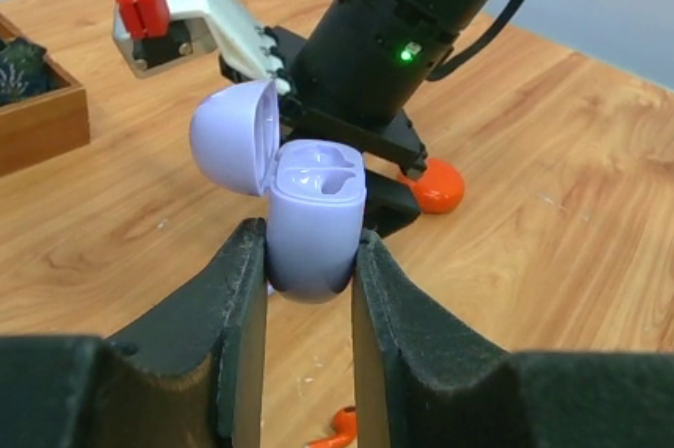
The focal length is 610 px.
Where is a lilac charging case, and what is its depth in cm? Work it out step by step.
Location: (312, 180)
Opposite edges: (234, 87), (350, 274)
Size in pixels = sqrt((350 - 234)^2 + (274 - 87)^2) = 220 px
Actual size: about 4.7 cm
Distance = focal length * actual size / size in pixels = 610 * 4.7 / 220 = 13.0 cm
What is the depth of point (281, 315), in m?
0.351
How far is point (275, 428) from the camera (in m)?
0.298
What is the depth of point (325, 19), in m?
0.278
